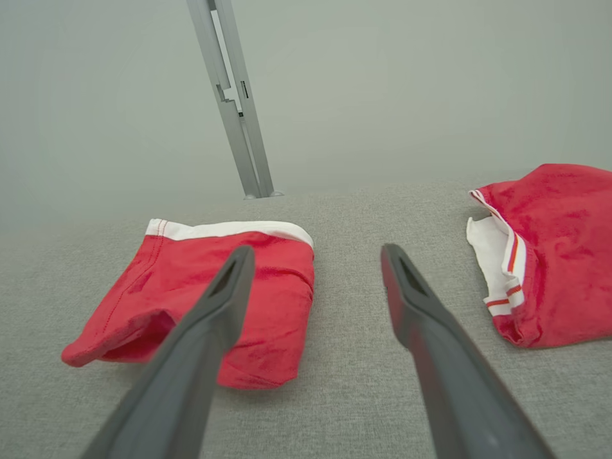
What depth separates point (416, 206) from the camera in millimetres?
385

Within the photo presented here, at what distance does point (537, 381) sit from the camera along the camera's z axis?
7.65 inches

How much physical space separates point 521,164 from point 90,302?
0.851 meters

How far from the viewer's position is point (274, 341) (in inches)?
7.61

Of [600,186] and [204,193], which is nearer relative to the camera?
[600,186]

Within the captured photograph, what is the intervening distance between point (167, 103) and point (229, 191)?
246mm

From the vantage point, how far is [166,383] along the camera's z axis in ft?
0.202

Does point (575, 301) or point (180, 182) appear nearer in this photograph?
point (575, 301)

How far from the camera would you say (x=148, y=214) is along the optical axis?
500mm

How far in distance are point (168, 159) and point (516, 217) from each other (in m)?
0.740

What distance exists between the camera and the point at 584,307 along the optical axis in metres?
0.210

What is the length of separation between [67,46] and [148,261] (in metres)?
0.672

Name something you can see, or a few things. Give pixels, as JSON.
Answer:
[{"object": "folded garment", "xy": [164, 288]}]

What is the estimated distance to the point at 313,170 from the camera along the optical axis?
770mm

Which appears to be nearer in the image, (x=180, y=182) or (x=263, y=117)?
(x=263, y=117)

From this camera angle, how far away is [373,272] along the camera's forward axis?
29.3cm

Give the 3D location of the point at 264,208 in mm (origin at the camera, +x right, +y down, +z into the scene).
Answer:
(-59, -29, 446)

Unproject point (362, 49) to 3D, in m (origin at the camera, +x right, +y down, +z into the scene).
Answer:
(0.110, -0.357, 0.627)
